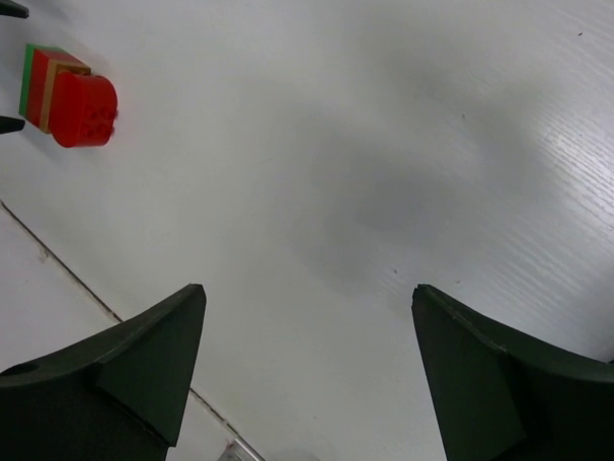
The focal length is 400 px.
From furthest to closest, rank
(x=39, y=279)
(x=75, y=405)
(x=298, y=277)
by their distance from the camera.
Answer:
(x=39, y=279) → (x=298, y=277) → (x=75, y=405)

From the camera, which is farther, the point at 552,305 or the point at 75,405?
the point at 552,305

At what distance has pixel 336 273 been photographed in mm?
292

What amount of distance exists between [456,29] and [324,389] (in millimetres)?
271

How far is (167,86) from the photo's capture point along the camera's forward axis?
1.045ft

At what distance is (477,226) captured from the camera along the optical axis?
0.242 m

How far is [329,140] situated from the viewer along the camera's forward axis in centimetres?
27.0

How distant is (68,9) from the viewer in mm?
344

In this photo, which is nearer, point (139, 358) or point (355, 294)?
point (139, 358)

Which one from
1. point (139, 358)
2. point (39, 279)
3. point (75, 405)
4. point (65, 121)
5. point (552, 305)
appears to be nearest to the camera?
point (75, 405)

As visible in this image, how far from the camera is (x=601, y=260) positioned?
0.217m

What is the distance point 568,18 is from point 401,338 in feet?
0.699

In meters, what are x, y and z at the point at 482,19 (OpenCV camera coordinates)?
(0.096, -0.115, 0.216)

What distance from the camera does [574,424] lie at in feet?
0.191

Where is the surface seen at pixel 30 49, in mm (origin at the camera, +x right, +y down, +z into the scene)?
(-229, -150, 334)

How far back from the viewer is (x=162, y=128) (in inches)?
13.02

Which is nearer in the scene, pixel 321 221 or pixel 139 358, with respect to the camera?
pixel 139 358

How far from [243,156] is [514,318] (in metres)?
0.217

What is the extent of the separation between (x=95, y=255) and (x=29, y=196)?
0.108 meters

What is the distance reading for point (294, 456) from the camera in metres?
0.354

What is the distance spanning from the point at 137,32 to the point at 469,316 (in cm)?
33.1

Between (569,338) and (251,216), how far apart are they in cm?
22.9

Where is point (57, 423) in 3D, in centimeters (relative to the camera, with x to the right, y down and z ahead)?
(-4.0, 3.1, 6.3)
